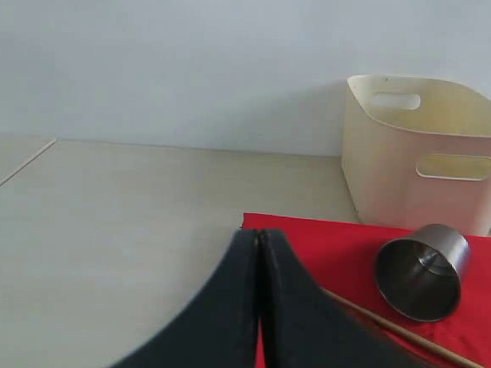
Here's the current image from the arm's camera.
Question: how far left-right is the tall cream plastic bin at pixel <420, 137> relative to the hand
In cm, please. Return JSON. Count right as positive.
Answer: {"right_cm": 16.4}

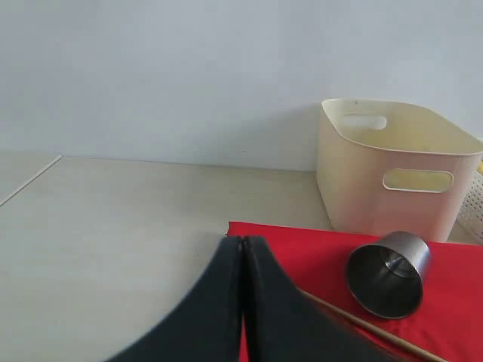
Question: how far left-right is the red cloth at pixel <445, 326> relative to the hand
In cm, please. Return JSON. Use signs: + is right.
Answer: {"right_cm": 19.1}

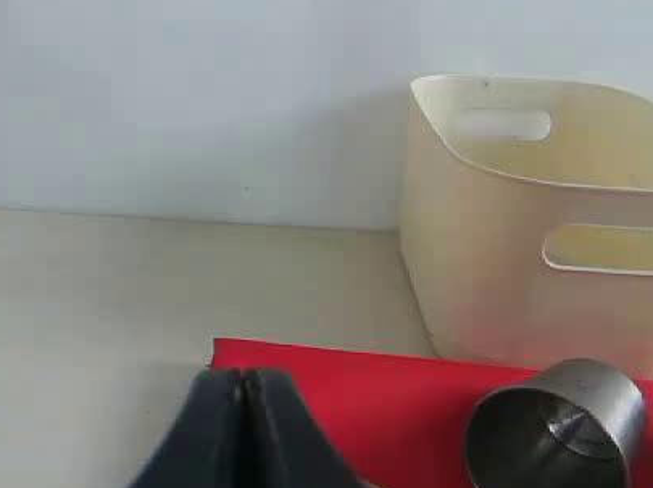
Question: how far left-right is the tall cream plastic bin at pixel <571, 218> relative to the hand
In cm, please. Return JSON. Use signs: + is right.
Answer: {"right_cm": 17.8}

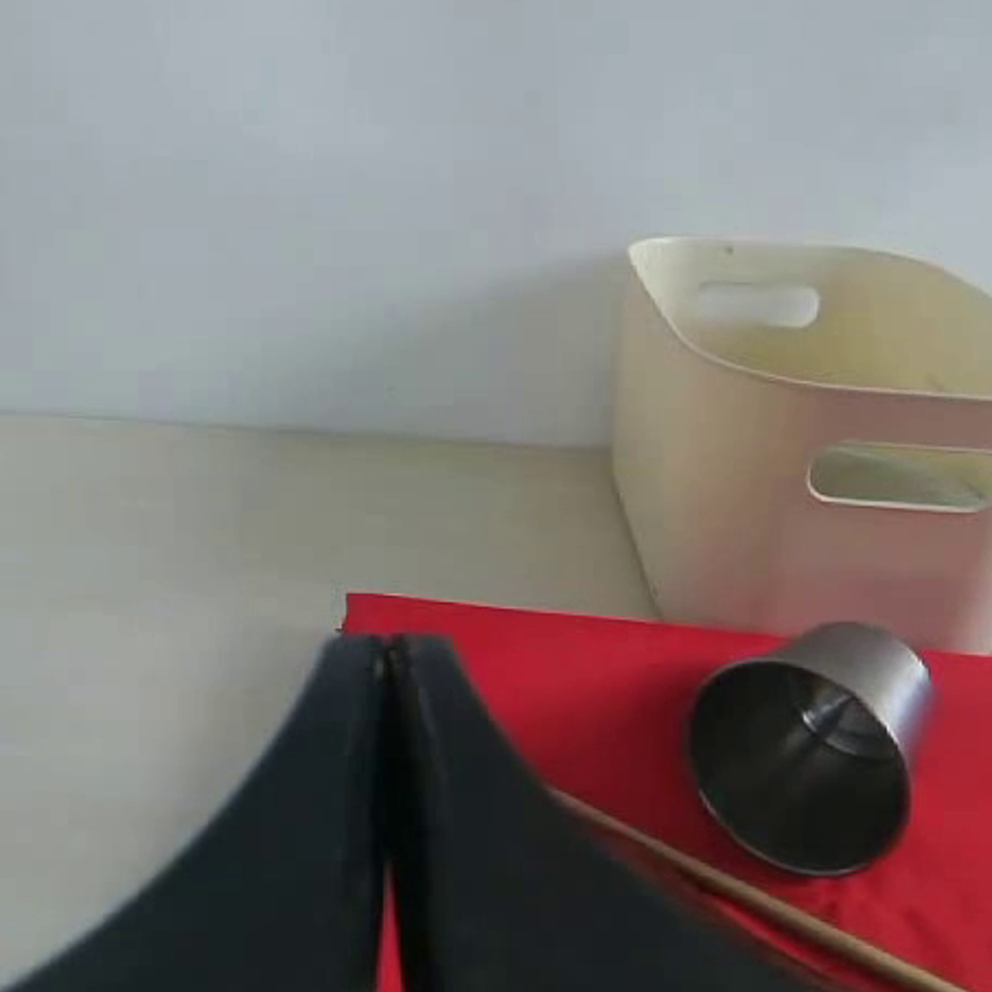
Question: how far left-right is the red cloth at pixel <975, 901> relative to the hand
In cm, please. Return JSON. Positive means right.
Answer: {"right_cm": 19.0}

